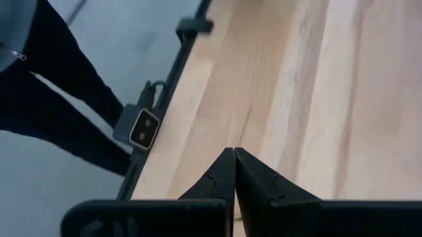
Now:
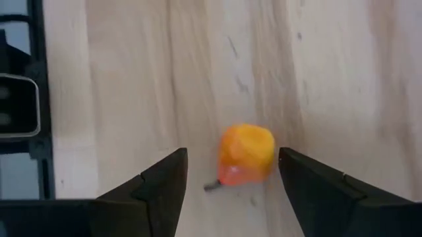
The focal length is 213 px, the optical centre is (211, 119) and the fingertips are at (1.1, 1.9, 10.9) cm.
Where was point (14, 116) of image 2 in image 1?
[145, 136]
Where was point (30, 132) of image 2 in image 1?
[146, 148]
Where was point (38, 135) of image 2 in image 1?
[146, 150]
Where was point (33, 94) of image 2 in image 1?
[156, 127]
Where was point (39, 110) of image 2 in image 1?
[153, 137]
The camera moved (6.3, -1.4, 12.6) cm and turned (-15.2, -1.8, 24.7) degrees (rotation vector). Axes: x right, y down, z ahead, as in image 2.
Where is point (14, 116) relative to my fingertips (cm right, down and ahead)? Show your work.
In image 1: (145, 136)
Lens distortion: small
With the camera's turn undone = (145, 136) rotated by (15.2, 1.8, -24.7) degrees = (153, 105)
Disparity in x = 153 - 14 = 139 px
Pixels from centre = 153 - 211 = -58 px
Depth = (focal length × move right - pixels from centre × move ahead) / disparity = (213 × 6.3 - (-58) × 12.6) / 139 = (1341.9 - (-730.8)) / 139 = 2072.7 / 139 = 14.9 cm
Right of the camera ≈ -14.1 cm
Down from the camera ≈ -0.2 cm
Offset = (right, down, depth) - fingertips = (-14.1, -0.2, 14.9) - (1.1, 1.9, 10.9) = (-15.2, -2.1, 4.0) cm
Would the fingertips close on that exact spot? no
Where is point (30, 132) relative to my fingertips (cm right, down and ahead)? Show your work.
In image 1: (146, 148)
Lens distortion: small
With the camera's turn undone = (146, 148) rotated by (15.2, 1.8, -24.7) degrees = (160, 115)
Disparity in x = 160 - 30 = 130 px
Pixels from centre = 160 - 211 = -51 px
Depth = (focal length × move right - pixels from centre × move ahead) / disparity = (213 × 6.3 - (-51) × 12.6) / 130 = (1341.9 - (-642.6)) / 130 = 1984.5 / 130 = 15.3 cm
Right of the camera ≈ -13.2 cm
Down from the camera ≈ 1.0 cm
Offset = (right, down, depth) - fingertips = (-13.2, 1.0, 15.3) - (1.1, 1.9, 10.9) = (-14.3, -0.9, 4.4) cm
Would the fingertips close on that exact spot? no
